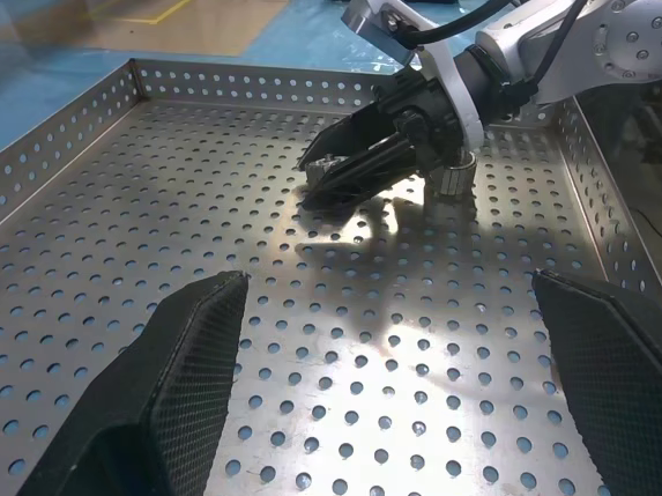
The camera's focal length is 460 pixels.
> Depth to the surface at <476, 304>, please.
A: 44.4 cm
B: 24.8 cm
B
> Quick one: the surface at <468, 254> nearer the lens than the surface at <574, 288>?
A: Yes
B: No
B
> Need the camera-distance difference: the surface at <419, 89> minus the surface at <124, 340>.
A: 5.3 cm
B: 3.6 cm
B
